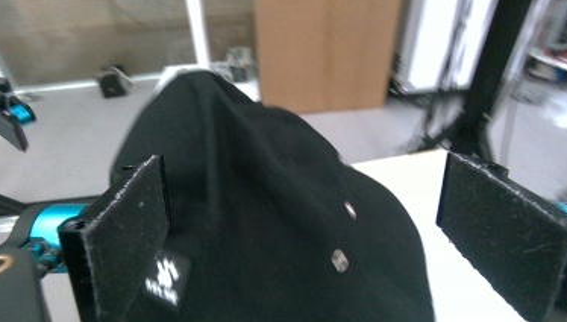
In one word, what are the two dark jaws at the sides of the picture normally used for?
Gripping
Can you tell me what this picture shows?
A crumpled piece of black cloth sits on a white surface between two dark gripper fingers, with a brown panel or box and a grey floor blurred in the background.
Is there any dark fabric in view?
Yes, there is.
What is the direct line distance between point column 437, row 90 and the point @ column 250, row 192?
roughly 111.2 centimeters
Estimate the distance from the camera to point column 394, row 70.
roughly 202.1 centimeters
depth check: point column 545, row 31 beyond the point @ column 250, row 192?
yes
